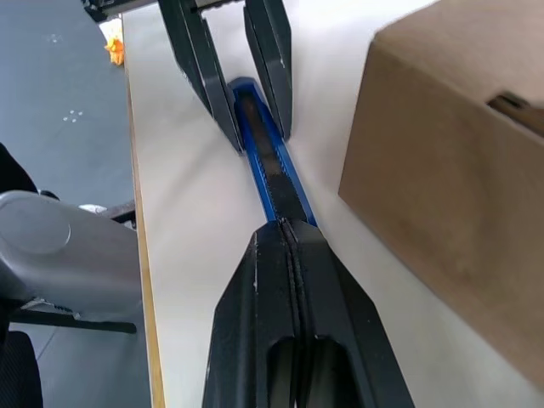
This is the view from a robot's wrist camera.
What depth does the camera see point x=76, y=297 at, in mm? 287 millimeters.
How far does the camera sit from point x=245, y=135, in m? 0.143 meters.
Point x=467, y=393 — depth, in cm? 9.1 centimeters.
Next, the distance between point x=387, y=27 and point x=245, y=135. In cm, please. 8.1 centimeters.
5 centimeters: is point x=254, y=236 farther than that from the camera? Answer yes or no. Yes.
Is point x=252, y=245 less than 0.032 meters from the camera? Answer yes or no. No.
